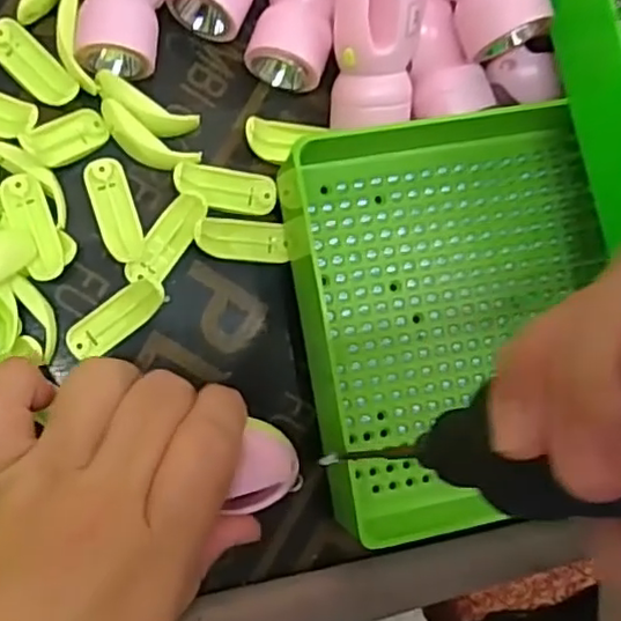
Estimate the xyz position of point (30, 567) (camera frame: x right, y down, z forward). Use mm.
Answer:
(-87, 80, 203)

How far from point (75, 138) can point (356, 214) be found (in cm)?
11.3

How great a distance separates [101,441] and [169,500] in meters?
0.030

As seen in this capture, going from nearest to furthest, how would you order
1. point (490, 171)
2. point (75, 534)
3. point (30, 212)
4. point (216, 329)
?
point (75, 534)
point (30, 212)
point (216, 329)
point (490, 171)

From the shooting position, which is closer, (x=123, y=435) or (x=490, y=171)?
(x=123, y=435)

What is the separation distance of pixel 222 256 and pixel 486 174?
0.368ft

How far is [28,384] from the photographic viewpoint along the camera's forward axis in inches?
9.00

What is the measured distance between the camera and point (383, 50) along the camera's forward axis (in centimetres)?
27.0

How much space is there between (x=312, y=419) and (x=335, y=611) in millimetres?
77

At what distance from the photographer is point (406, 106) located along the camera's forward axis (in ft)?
0.952

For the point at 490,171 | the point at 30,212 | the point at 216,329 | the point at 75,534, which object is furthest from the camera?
the point at 490,171

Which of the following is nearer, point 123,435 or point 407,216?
point 123,435

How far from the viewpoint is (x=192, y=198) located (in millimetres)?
272

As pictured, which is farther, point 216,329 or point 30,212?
point 216,329

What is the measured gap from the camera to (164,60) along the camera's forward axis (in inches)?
11.96

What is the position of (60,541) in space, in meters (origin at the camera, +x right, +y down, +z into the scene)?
(-0.078, 0.073, 0.206)

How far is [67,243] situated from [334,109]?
0.379ft

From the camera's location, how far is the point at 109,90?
10.48 inches

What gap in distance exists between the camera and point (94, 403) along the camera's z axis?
0.224 meters

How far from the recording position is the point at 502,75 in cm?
30.3

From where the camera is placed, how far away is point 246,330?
286 mm

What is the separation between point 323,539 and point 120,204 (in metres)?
0.157

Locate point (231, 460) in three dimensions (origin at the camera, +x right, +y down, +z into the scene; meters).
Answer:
(-0.027, 0.050, 0.228)
